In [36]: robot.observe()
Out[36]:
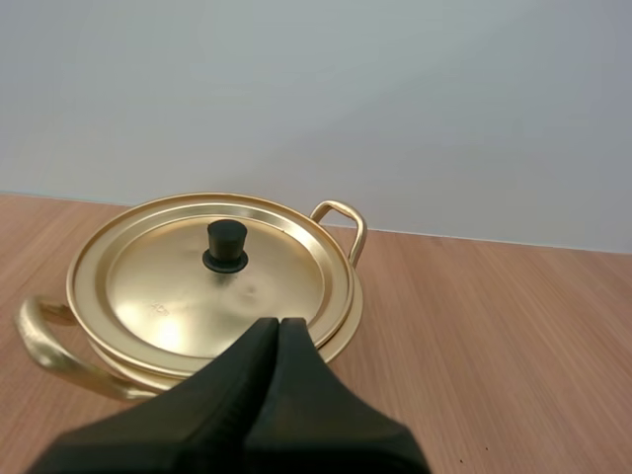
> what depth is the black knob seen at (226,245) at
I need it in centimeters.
21.9 cm
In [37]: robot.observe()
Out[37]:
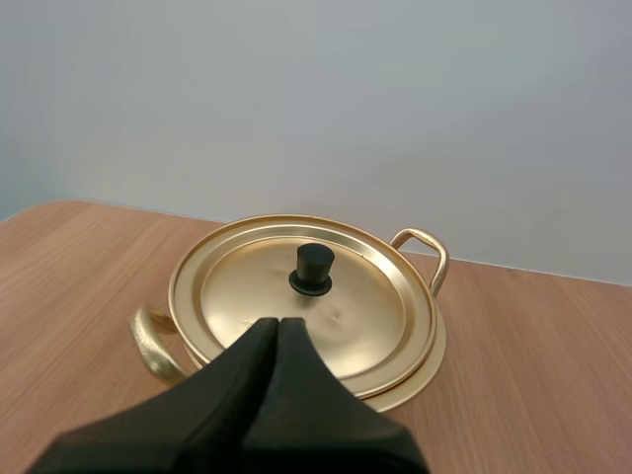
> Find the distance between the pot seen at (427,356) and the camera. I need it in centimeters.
21.1 cm
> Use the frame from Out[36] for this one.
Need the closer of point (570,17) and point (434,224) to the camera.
point (570,17)
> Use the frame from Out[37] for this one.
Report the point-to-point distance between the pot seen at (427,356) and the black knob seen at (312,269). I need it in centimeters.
8.0 cm
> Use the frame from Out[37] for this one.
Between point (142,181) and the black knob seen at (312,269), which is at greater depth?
point (142,181)
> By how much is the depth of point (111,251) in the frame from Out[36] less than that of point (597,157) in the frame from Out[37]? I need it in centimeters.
14.2 cm
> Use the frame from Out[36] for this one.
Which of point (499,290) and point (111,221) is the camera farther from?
point (499,290)
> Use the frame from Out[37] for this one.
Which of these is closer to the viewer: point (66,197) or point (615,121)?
point (615,121)
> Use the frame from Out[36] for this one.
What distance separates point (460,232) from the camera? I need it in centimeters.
46.8 cm
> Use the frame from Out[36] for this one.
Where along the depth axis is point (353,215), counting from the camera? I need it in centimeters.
28.2 cm
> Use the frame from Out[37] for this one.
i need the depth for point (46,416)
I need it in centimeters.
22.9 cm
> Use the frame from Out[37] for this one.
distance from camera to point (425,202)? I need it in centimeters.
41.2 cm
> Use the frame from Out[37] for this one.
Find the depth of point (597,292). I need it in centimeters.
41.5 cm
